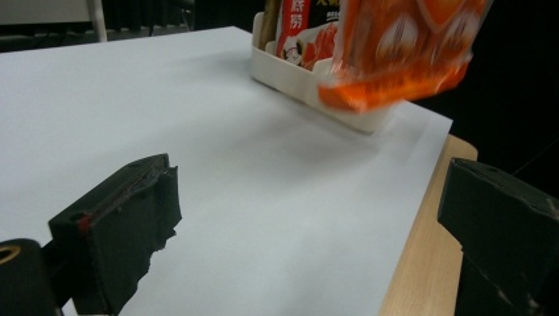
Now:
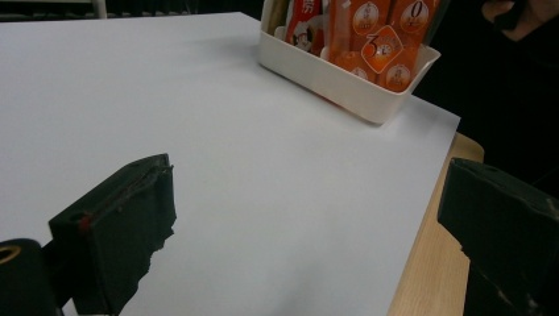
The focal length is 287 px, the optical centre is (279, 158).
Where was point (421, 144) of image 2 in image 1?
[412, 149]
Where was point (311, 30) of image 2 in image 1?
[301, 44]
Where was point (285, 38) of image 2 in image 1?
[276, 53]
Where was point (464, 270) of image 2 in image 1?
[456, 273]
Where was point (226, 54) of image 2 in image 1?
[220, 70]
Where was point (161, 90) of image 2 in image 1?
[157, 109]
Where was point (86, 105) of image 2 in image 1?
[86, 128]
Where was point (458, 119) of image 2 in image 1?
[449, 122]
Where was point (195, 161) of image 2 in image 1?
[191, 177]
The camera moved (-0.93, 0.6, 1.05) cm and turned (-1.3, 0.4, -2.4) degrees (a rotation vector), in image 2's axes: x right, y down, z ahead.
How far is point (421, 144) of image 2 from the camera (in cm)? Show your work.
Match in image 1: (412, 149)
Lens distortion: small
With the camera's turn undone = (412, 149) rotated by (1.3, -0.4, 2.4) degrees = (410, 148)
Disparity in x = 410 − 421 = -11 px
Pixels from centre = 410 − 279 = 131 px
Depth = (focal length × move right − pixels from centre × move ahead) ÷ disparity = (287 × (-0.93) − 131 × 1.05) ÷ (-11) = (-266.91 − 137.55) ÷ (-11) = -404.46 ÷ (-11) = 36.8 cm
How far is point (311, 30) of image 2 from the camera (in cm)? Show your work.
Match in image 1: (301, 44)
Lens distortion: small
With the camera's turn undone = (301, 44) rotated by (1.3, -0.4, 2.4) degrees = (304, 37)
Disparity in x = 304 − 311 = -7 px, too small to triangulate
Depth by eye ≈ 39.2 cm
